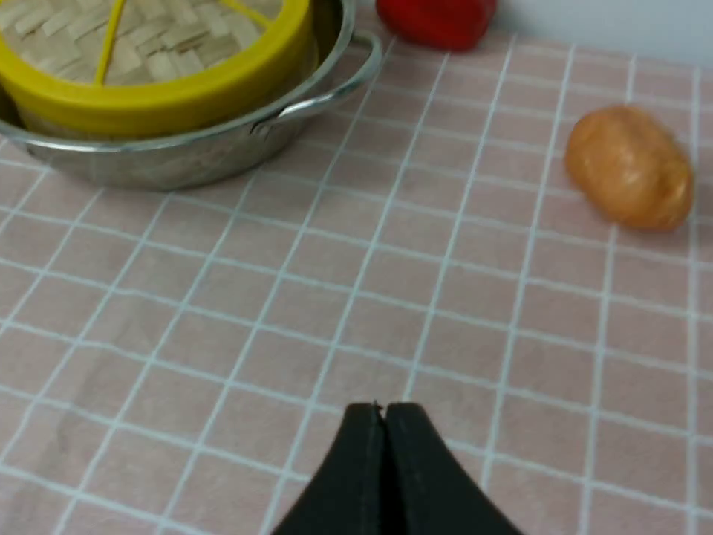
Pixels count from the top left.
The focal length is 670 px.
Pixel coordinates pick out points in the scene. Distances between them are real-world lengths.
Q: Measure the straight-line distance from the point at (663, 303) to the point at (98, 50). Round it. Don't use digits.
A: Thirty-seven centimetres.
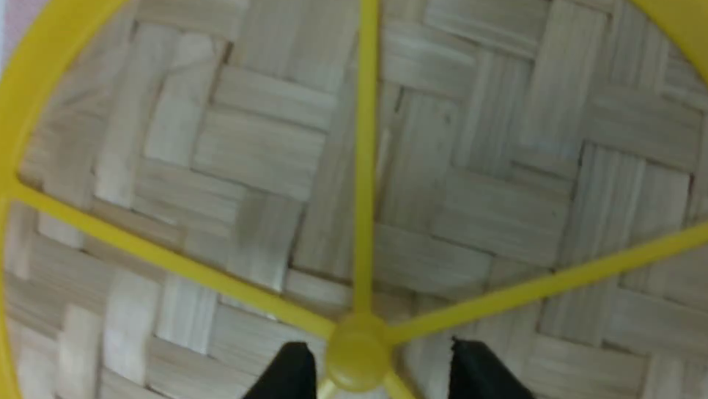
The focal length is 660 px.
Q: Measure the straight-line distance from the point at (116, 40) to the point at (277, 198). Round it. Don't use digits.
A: Five centimetres.
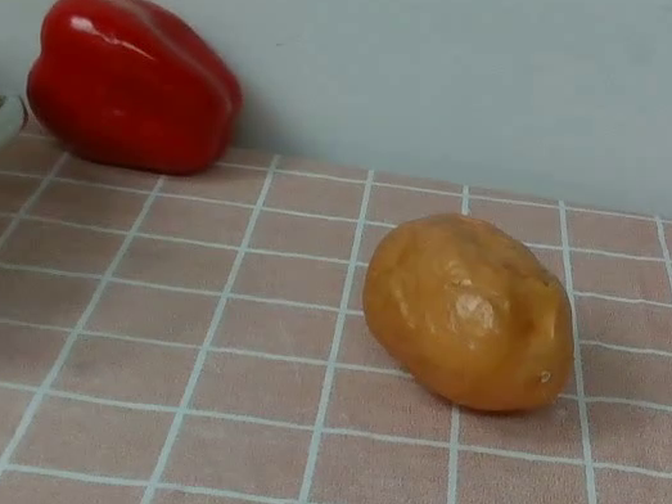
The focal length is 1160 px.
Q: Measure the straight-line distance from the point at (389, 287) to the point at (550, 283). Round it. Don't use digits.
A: Six centimetres.
